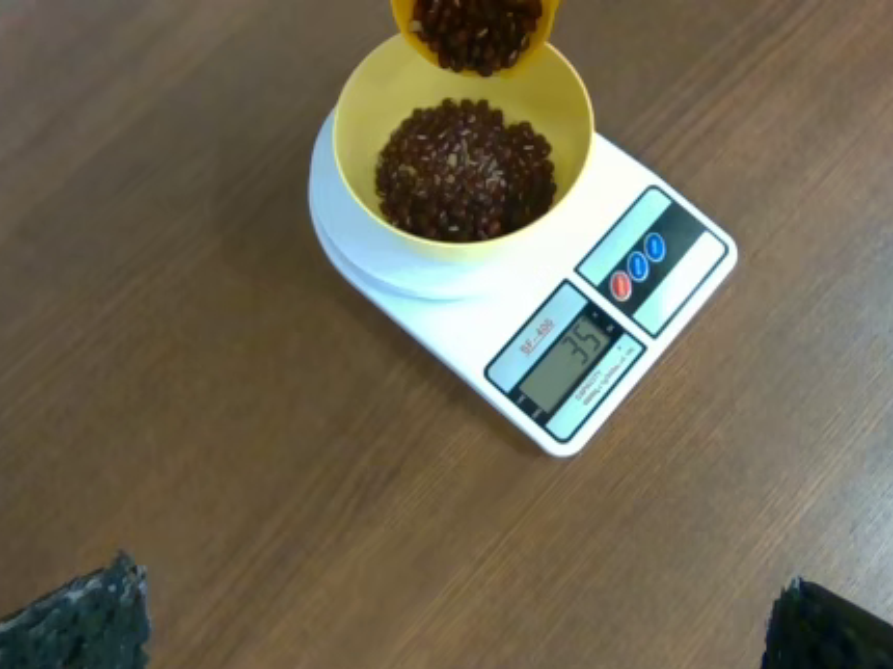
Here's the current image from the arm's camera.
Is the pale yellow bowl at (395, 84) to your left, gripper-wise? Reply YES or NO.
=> YES
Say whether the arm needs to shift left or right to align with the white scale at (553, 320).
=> Going by the photo, right.
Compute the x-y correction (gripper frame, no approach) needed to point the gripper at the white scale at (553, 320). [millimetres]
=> Move 44 mm right and 56 mm down.
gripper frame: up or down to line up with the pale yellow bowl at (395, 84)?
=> It's up in the gripper's frame.
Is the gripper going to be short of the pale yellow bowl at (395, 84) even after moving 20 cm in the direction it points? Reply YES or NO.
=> YES
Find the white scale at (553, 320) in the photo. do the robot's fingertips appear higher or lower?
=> The robot's fingertips are lower in the photo.
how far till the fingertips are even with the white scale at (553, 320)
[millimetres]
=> Something like 254 mm.
